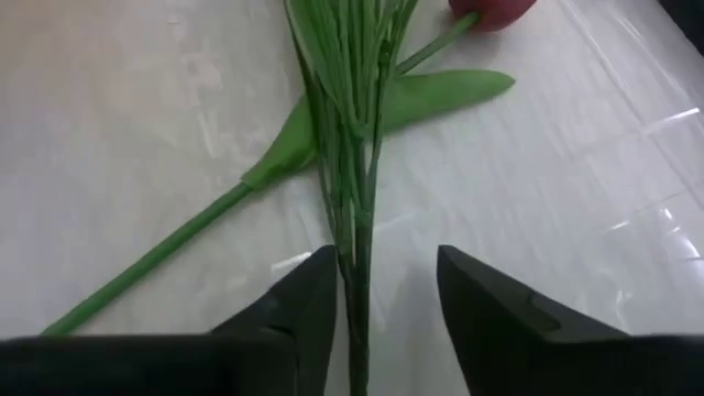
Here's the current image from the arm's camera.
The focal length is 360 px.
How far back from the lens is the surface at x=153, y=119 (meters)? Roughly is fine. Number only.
0.12
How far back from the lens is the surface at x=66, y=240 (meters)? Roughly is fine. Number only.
0.11
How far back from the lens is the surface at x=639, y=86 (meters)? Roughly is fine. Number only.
0.17
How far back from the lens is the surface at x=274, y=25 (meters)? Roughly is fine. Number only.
0.15
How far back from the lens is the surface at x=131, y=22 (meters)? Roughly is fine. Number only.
0.14
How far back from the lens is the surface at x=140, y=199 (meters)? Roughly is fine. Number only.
0.11
